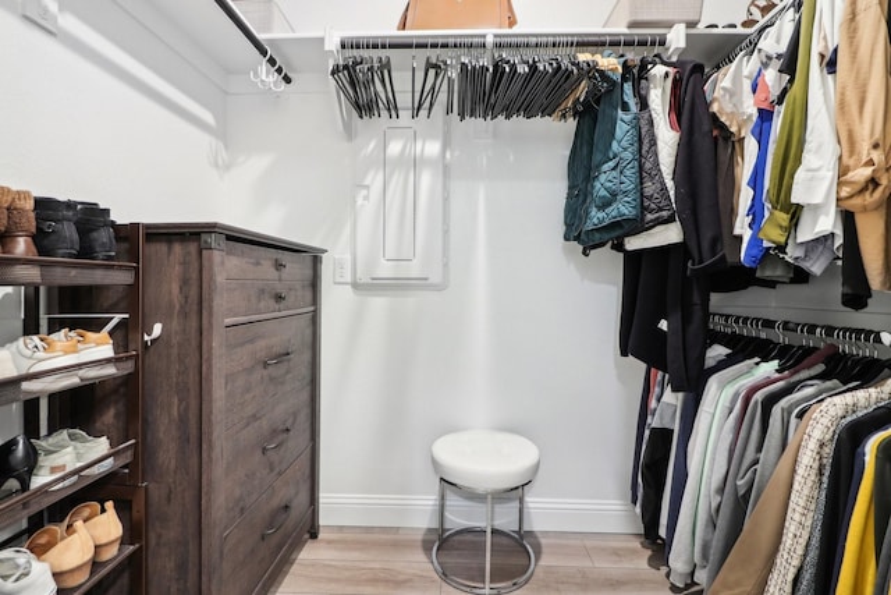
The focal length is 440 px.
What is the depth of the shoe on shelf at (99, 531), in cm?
98.9
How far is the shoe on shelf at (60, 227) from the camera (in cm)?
87.5
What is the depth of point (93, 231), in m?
0.953
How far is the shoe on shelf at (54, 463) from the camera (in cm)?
89.4
